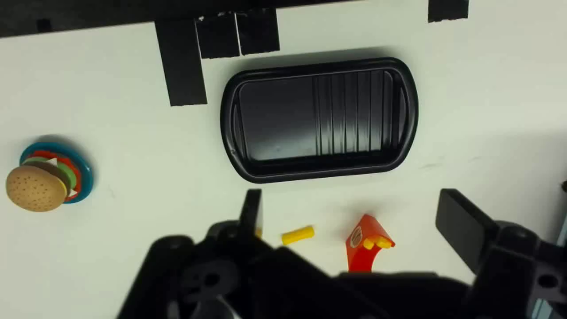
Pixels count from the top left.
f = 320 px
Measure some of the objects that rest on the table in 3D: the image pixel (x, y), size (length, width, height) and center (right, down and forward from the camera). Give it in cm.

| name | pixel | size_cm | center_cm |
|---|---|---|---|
| black rectangular tray | [349, 118] | [25.4, 15.0, 2.7] | [4.8, -5.1, 44.3] |

